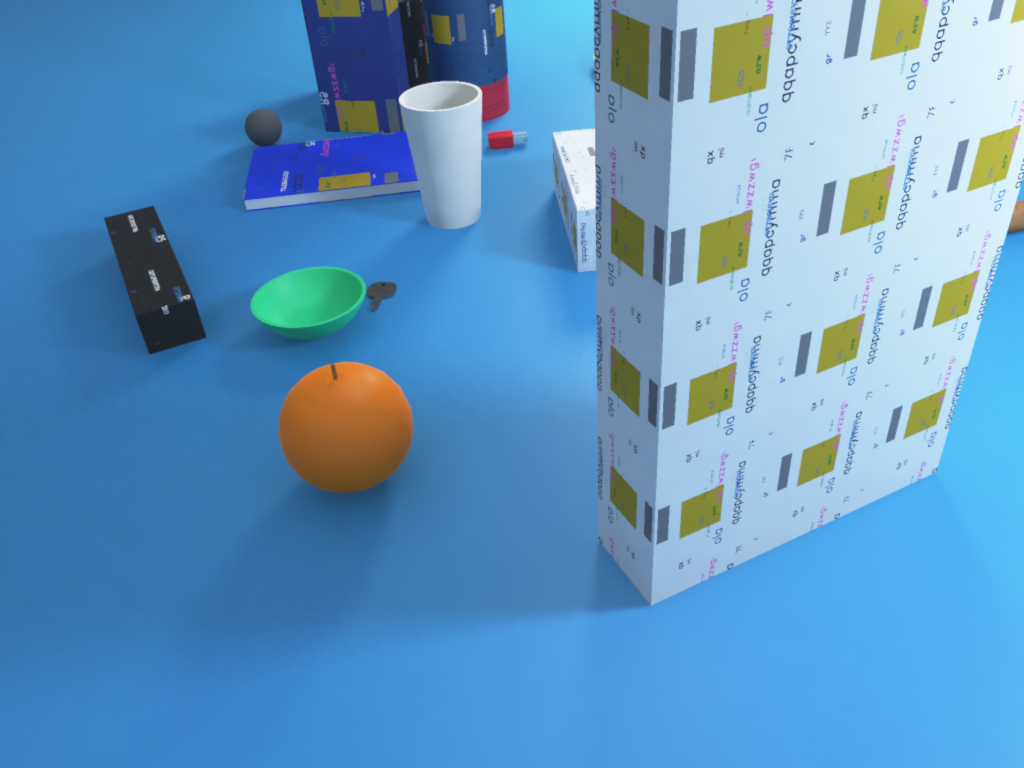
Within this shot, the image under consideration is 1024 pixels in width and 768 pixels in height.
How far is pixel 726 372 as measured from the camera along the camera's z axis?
40.5 centimetres

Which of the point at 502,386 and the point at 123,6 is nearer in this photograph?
the point at 502,386

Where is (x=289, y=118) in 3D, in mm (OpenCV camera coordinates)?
(-262, -312, 1076)

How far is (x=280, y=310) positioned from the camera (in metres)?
0.720

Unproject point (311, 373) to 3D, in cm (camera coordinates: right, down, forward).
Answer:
(-11.9, -0.6, 54.5)

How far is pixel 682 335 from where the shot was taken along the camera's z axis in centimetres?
38.0

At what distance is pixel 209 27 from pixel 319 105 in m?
0.438

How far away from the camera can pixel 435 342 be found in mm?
685

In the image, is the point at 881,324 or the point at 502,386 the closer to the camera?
the point at 881,324

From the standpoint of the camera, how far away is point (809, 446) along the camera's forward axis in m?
0.466

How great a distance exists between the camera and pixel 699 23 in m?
0.304

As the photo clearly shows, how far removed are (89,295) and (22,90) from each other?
624mm

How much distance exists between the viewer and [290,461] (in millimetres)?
534

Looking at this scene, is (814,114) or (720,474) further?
(720,474)

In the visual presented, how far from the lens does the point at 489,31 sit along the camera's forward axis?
977 mm

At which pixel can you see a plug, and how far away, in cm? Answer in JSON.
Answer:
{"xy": [506, 139], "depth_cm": 95.8}

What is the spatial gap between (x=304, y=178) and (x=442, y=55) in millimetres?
217

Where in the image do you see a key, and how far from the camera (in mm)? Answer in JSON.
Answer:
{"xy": [380, 293], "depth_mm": 741}

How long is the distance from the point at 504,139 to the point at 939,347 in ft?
1.924
